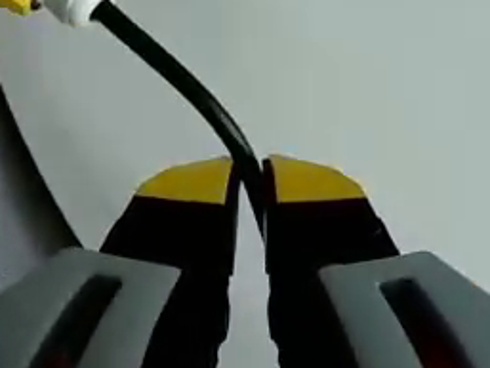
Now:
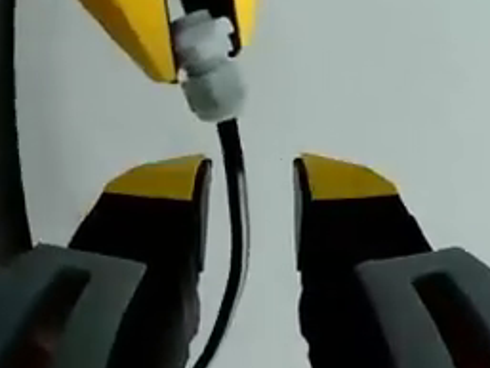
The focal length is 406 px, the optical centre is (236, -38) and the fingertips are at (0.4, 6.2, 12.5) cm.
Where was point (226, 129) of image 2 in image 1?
[107, 16]
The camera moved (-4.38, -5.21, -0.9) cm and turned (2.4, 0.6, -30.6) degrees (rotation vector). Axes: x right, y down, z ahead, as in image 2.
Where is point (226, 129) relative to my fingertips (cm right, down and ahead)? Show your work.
Match in image 1: (107, 16)
Lens distortion: significant, but it mostly cancels in the depth
Corrected for the turn = (107, 16) rotated by (-2.4, -0.6, 30.6) degrees = (88, -42)
Shift in y = -42 - 129 = -171 px
Pixels from centre = -42 - (-38) = -4 px
Depth = (focal length * move down - pixels from centre * move ahead) / shift = (406 * (-5.21) - (-4) * (-0.9)) / (-171) = (-2115.26 - 3.6) / (-171) = -2118.86 / (-171) = 12.4 cm
Right of the camera: about -0.3 cm
Down from the camera: about 5.4 cm
Offset = (right, down, depth) - fingertips = (-0.3, 5.4, 12.4) - (0.4, 6.2, 12.5) = (-0.7, -0.8, -0.1) cm
Between the fingers? yes
